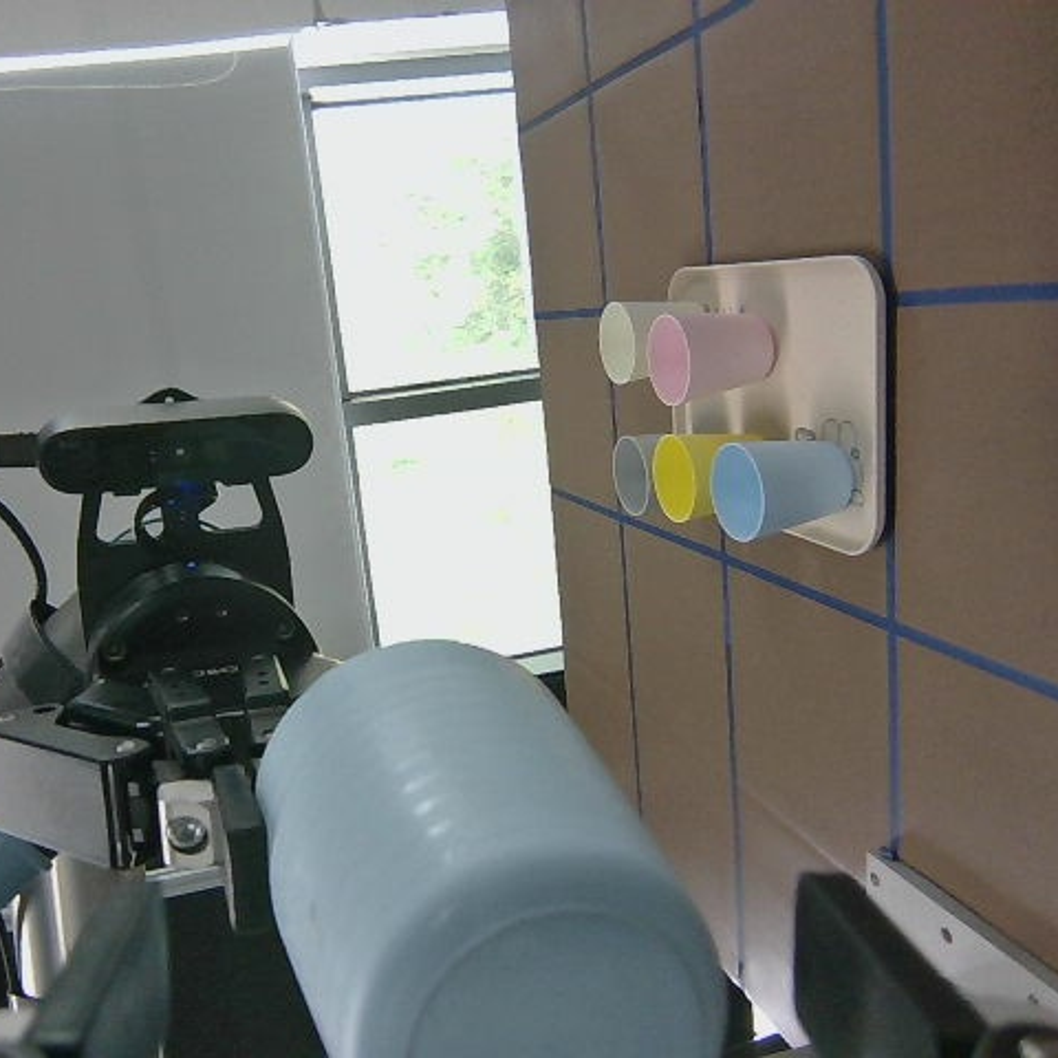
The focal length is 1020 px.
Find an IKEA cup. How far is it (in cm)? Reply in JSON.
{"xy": [684, 457], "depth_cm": 85.5}
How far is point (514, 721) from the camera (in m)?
0.181
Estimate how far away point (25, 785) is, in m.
0.243
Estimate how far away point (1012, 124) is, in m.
0.577
